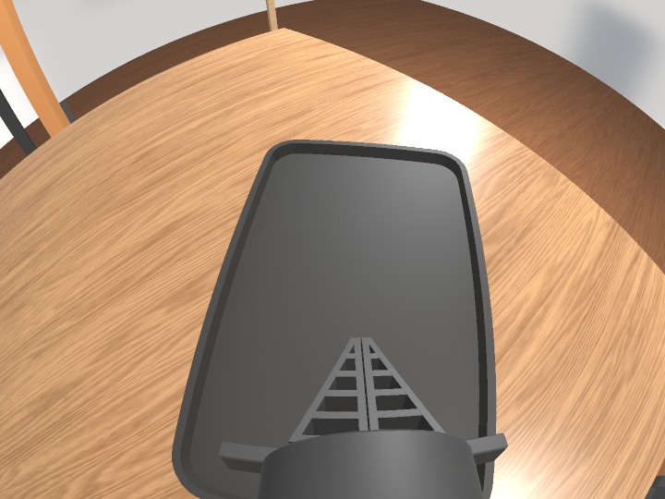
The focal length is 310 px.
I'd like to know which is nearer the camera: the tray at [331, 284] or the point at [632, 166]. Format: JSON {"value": "tray at [331, 284]"}
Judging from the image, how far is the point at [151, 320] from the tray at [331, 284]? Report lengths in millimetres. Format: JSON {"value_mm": 114}
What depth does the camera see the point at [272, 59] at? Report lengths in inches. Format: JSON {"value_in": 14.5}
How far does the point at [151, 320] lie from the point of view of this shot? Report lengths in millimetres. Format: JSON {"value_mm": 166}
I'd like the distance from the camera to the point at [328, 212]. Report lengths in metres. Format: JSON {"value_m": 0.203}
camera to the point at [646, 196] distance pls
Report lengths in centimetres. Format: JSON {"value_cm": 133.0}
